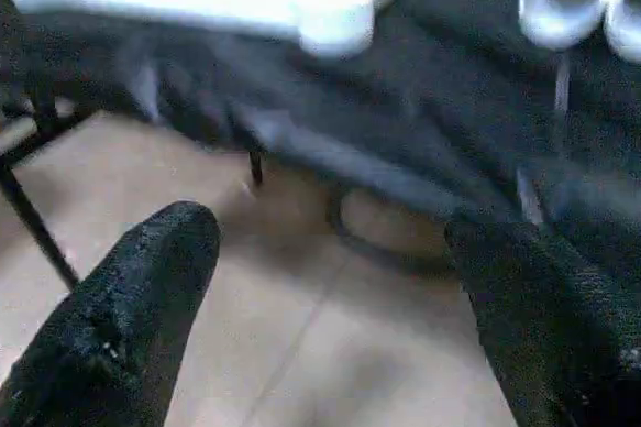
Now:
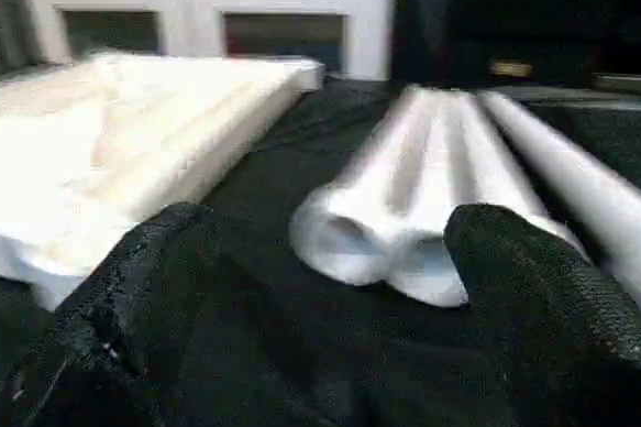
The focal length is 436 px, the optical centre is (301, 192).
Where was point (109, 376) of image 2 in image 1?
on the gripper
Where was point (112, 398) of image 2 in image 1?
on the gripper
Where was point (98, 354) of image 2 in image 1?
on the gripper
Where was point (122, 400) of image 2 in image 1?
on the gripper
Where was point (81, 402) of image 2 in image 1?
on the gripper
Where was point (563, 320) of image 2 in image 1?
on the gripper
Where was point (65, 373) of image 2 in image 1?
on the gripper
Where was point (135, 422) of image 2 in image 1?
on the gripper
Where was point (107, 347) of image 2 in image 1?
on the gripper
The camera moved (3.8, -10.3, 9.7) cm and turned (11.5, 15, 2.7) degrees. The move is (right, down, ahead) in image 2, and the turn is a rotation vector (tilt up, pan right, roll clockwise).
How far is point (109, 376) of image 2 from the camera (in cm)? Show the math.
Same point in image 1: it moves with the camera, so can't triangulate
Depth ≈ 6.5 cm
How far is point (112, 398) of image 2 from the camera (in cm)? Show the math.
Same point in image 1: it moves with the camera, so can't triangulate
Depth ≈ 6.6 cm
